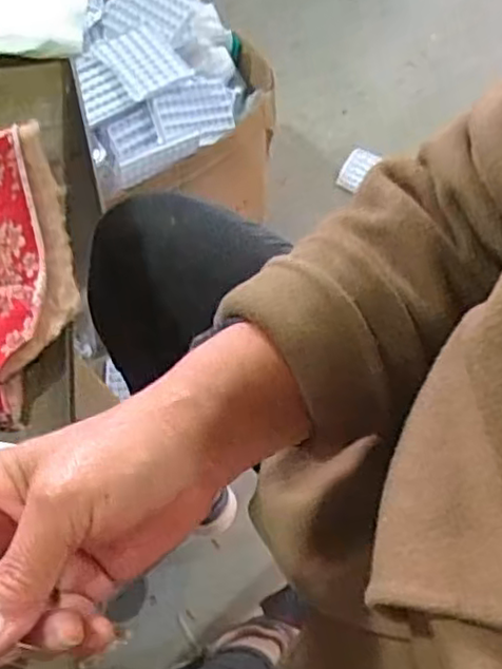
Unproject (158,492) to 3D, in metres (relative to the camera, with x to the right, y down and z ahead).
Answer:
(-0.035, 0.059, 0.254)

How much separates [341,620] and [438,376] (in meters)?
0.15

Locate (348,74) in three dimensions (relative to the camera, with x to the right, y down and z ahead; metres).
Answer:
(0.184, -0.497, 1.425)

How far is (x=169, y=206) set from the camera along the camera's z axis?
1.615ft

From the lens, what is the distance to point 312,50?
57.05 inches

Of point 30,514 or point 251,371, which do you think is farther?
point 251,371

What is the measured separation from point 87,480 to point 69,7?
366 millimetres

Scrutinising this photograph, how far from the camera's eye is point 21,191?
15.83 inches

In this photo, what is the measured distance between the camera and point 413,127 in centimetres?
140.5

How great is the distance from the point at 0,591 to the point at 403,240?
0.23m

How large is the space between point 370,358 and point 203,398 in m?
0.08

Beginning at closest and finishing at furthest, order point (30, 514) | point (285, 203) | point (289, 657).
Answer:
point (30, 514), point (289, 657), point (285, 203)

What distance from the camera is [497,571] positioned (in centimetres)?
23.5

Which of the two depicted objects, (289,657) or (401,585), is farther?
(289,657)

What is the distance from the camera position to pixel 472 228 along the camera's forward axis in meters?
0.34

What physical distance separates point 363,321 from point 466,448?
71 millimetres

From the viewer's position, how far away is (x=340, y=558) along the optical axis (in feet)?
1.24

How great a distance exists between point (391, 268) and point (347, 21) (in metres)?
1.30

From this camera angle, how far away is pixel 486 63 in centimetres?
149.7

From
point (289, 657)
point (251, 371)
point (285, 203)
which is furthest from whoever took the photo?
point (285, 203)

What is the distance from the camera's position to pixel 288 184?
4.408 ft

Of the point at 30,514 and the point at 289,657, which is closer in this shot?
the point at 30,514

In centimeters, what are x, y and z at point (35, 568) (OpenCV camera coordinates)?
(-7.4, 8.0, 22.9)
